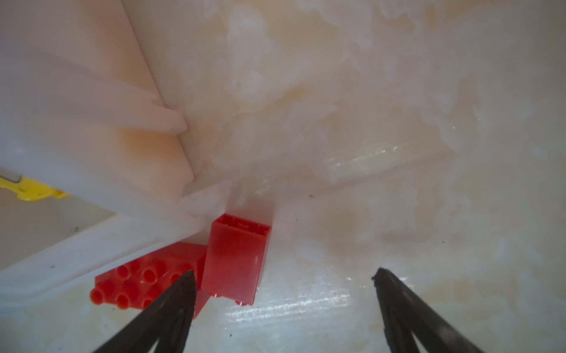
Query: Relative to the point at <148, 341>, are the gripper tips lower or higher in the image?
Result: higher
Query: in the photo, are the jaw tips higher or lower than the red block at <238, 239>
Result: lower
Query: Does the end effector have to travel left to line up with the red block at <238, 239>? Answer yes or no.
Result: yes
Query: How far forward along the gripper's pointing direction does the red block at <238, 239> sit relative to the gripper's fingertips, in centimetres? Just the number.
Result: 1.6
